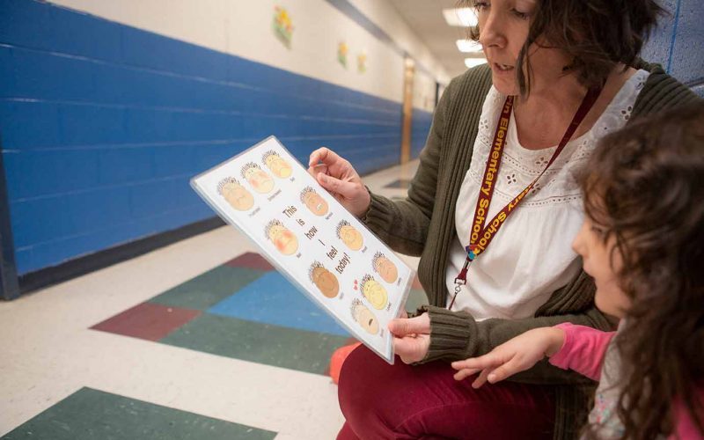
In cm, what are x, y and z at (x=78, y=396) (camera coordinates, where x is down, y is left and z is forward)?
(48, 74, 122)

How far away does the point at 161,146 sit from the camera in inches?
100

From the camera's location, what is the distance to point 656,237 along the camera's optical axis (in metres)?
0.46

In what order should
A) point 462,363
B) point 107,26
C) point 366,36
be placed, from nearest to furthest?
point 462,363 → point 107,26 → point 366,36

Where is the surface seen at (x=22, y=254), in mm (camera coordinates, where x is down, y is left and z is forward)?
(140, 1327, 1820)

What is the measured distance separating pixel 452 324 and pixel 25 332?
1537 millimetres

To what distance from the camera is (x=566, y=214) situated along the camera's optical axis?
0.75 m

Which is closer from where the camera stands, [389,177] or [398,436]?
[398,436]

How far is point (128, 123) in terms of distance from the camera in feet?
7.50

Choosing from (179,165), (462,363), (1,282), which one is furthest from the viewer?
(179,165)

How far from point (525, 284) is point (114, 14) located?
2251 millimetres

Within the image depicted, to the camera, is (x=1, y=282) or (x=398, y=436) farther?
(x=1, y=282)

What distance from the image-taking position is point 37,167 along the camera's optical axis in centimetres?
185

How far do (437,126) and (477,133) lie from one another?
0.13m

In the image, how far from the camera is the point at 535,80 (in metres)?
0.77

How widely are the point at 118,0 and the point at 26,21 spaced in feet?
1.67

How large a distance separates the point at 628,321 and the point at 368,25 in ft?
20.3

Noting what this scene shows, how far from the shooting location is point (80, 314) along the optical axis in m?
1.70

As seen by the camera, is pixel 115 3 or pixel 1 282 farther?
pixel 115 3

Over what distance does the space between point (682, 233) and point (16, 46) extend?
85.7 inches

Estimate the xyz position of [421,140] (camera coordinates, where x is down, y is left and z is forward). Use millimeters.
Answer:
(-1879, -1651, 10664)

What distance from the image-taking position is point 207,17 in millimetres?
2807

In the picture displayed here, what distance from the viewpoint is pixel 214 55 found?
9.48ft
